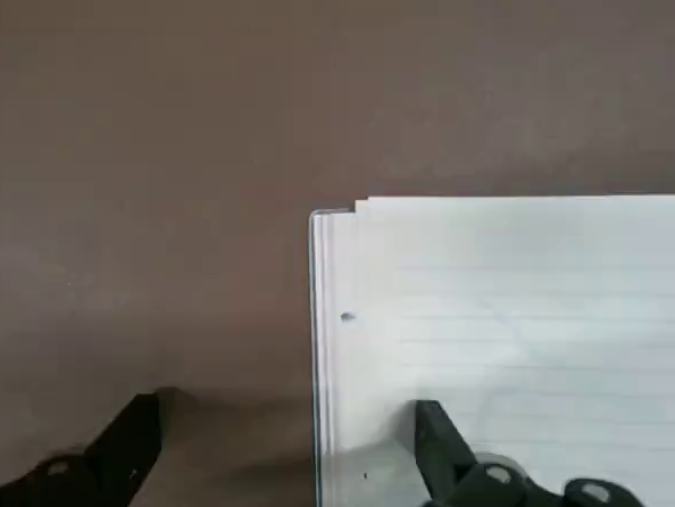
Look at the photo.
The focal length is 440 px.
<question>For alignment with the notebook near (493, 324), how should the TCP move sideways and vertically in the tool frame?</question>
<answer>Right 66 mm, up 32 mm</answer>
